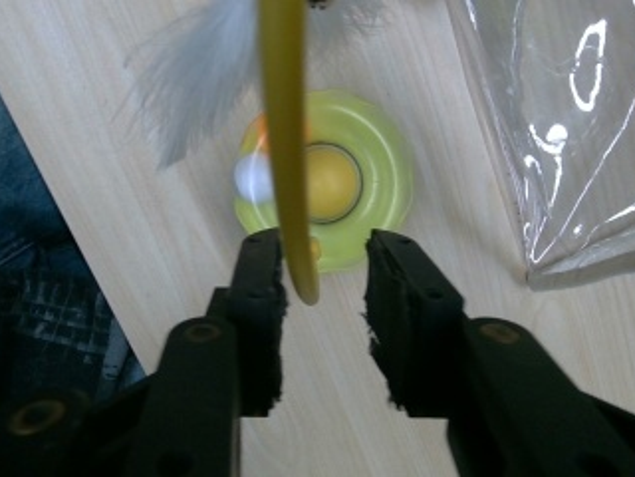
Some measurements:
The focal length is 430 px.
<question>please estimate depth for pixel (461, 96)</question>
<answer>25.5 centimeters</answer>
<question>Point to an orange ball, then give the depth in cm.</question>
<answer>(334, 179), 20.3 centimeters</answer>
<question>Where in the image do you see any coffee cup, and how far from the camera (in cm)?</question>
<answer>I don't see the coffee cup anywhere in the frame.</answer>
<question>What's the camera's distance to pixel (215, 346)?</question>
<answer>7.0 centimeters</answer>
